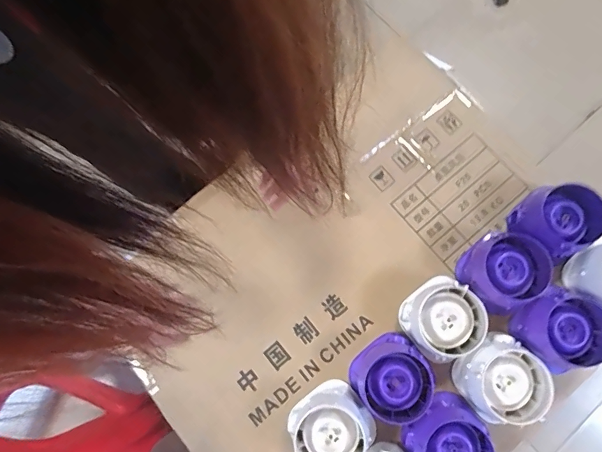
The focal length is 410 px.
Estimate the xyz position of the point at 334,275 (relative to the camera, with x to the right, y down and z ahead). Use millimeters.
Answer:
(68, 98, 801)

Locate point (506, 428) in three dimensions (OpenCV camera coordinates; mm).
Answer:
(398, 391, 756)

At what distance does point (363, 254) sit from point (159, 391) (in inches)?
18.47

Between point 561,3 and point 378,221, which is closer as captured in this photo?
point 378,221

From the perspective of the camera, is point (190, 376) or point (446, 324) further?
point (190, 376)

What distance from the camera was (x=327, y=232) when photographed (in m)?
0.82

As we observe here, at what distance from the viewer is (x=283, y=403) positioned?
761 millimetres

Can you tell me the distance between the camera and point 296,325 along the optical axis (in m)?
0.79

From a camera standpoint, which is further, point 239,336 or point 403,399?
point 239,336

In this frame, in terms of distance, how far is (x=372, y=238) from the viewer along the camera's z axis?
2.652ft

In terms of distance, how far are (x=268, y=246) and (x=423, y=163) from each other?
1.196 ft

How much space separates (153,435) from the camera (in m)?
0.94

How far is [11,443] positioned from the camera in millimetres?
709

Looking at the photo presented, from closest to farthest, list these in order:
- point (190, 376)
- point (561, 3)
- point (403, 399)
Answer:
point (403, 399)
point (190, 376)
point (561, 3)

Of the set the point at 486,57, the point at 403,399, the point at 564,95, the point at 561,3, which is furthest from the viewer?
the point at 561,3

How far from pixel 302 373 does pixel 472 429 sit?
0.31 meters

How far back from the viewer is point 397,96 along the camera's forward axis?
34.21 inches

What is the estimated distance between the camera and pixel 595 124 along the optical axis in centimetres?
154.7

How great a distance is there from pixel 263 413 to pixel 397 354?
275 millimetres

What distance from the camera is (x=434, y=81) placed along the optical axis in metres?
0.86

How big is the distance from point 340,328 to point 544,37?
1.02 m

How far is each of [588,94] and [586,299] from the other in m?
0.59

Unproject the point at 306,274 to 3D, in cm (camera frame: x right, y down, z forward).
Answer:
(1.2, 9.5, 80.5)
